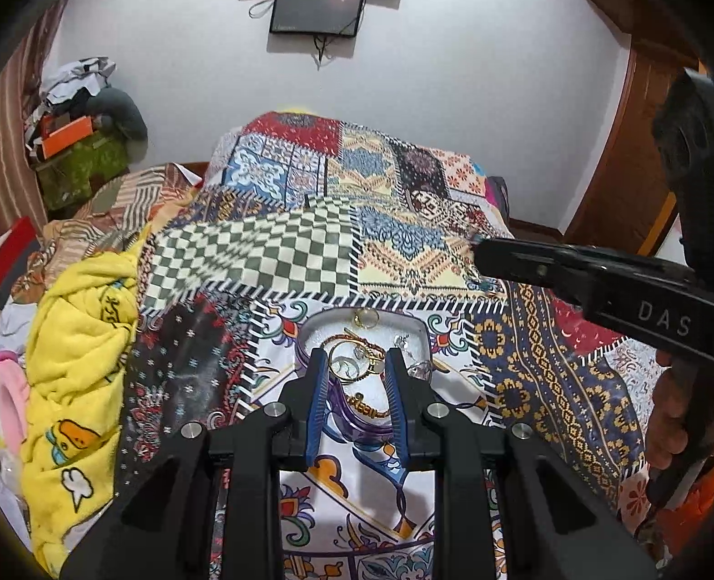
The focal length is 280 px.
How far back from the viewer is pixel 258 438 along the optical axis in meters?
0.07

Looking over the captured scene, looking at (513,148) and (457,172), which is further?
(513,148)

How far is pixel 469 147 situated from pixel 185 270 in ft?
5.36

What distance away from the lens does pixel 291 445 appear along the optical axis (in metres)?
0.07

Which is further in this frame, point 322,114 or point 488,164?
point 488,164

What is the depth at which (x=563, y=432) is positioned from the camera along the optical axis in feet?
0.62

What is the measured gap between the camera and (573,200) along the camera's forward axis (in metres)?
1.67

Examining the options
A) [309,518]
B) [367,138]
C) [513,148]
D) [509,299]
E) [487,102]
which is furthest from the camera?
[513,148]

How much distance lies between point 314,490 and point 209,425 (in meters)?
0.09

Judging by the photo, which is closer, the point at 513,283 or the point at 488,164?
the point at 513,283

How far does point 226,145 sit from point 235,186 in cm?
18.0

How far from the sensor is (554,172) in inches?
59.38

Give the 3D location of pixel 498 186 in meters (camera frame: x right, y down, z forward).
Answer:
(0.838, -0.612, 1.426)

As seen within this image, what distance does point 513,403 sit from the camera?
209mm

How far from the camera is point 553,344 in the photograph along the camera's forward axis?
0.910 feet

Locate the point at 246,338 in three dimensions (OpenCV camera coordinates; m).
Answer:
(-0.091, 0.040, 0.214)

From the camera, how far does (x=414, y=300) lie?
26.9cm

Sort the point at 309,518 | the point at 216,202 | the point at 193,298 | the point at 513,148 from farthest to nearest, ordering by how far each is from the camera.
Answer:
the point at 513,148 → the point at 216,202 → the point at 193,298 → the point at 309,518

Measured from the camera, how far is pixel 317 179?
56.3 cm

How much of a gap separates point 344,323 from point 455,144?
1.56m

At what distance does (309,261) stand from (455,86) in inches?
57.90

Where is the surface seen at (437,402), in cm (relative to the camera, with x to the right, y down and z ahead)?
(2.7, 3.7, 8.5)

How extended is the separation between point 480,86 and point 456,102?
0.616 ft
